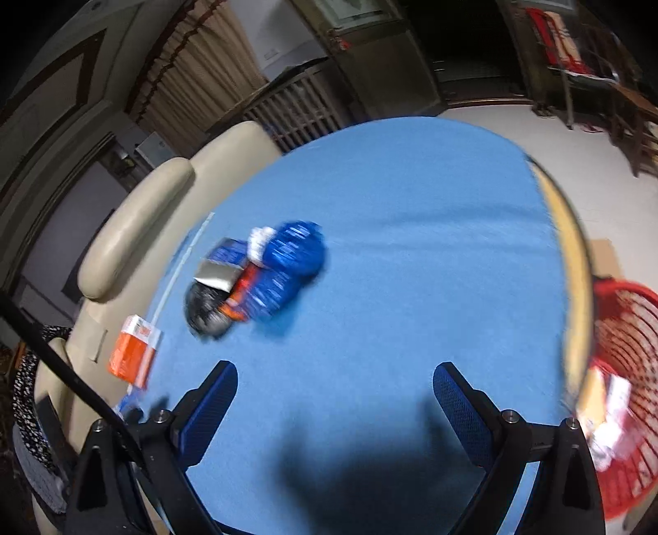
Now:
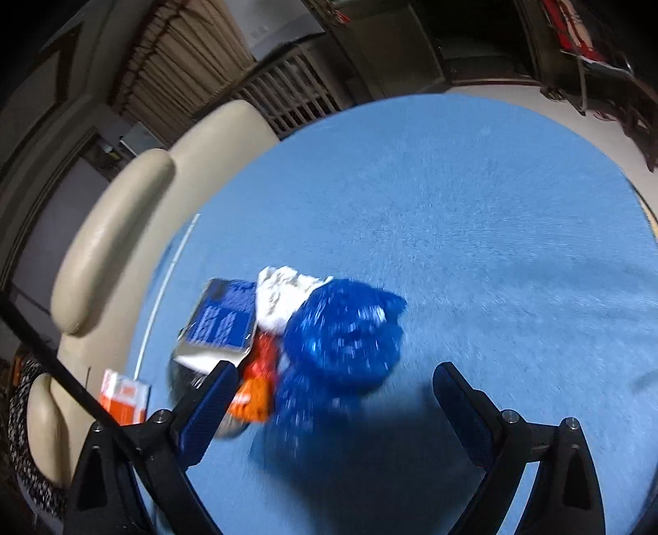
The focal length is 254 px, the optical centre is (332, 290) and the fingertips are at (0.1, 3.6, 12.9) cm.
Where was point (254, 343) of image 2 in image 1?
[245, 268]
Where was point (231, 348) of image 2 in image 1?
[233, 265]
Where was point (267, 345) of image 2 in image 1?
[253, 270]
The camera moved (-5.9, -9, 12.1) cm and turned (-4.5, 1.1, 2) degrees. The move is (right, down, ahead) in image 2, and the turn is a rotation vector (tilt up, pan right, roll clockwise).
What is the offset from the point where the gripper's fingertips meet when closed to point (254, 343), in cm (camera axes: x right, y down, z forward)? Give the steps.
Same point in image 1: (245, 268)
Lens distortion: small
Corrected for the turn = (245, 268) rotated by (4.5, -1.1, -2) degrees = (238, 251)
Disparity in y = 251 − 343 = -92 px
Pixels from centre = 251 − 290 = -39 px
Depth = (focal length × move down − pixels from centre × move ahead) ÷ disparity = (254 × (-9) − (-39) × 12.1) ÷ (-92) = (-2286 − (-471.9)) ÷ (-92) = -1814.1 ÷ (-92) = 19.7 cm
Right of the camera ≈ -6.4 cm
Down from the camera ≈ 4.3 cm
Offset = (right, down, depth) − fingertips = (-6.4, 4.3, 19.7) − (0.1, 3.6, 12.9) = (-6.5, 0.7, 6.8) cm
Is that point where the fingertips would close? no
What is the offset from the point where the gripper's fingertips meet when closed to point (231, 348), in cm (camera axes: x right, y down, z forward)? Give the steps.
Same point in image 1: (233, 265)
Lens distortion: small
Corrected for the turn = (233, 265) rotated by (4.5, -1.1, -2) degrees = (225, 248)
Disparity in y = 248 − 348 = -100 px
Pixels from centre = 248 − 290 = -42 px
Depth = (focal length × move down − pixels from centre × move ahead) ÷ disparity = (254 × (-9) − (-42) × 12.1) ÷ (-100) = (-2286 − (-508.2)) ÷ (-100) = -1777.8 ÷ (-100) = 17.8 cm
Right of the camera ≈ -7.7 cm
Down from the camera ≈ 4.4 cm
Offset = (right, down, depth) − fingertips = (-7.7, 4.4, 17.8) − (0.1, 3.6, 12.9) = (-7.8, 0.8, 4.9) cm
Is that point where the fingertips would close? no
